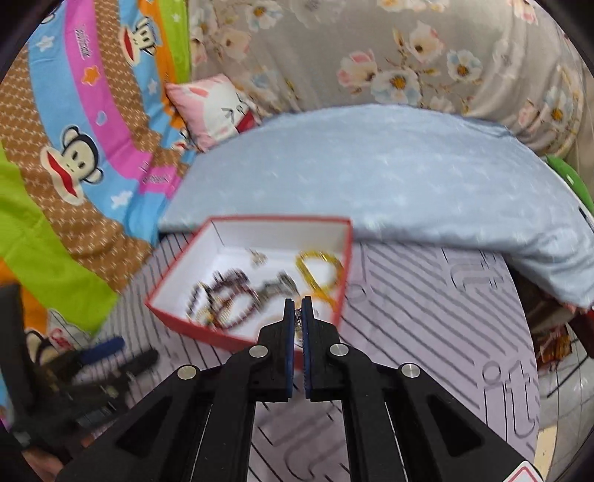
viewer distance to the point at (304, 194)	41.7 centimeters
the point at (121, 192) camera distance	45.4 centimeters
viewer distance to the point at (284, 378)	6.8 centimeters
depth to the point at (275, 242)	35.5 centimeters
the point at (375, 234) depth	32.7 centimeters
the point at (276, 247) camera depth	36.1 centimeters
